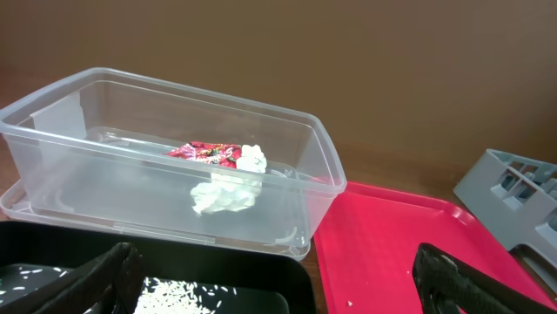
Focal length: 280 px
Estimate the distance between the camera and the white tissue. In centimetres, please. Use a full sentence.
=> The distance between the lens and the white tissue is 26.2cm.
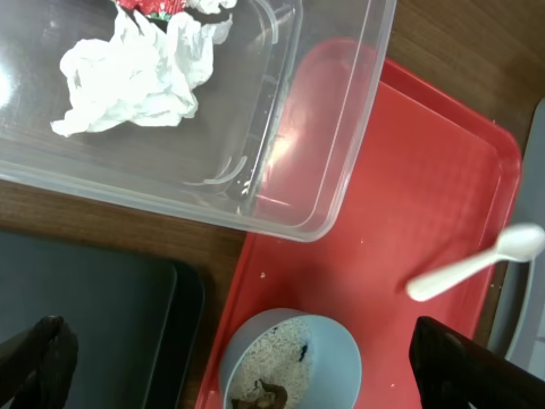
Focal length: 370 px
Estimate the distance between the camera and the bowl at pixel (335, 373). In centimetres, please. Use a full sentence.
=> The distance between the lens and the bowl at pixel (335, 373) is 31.7cm.
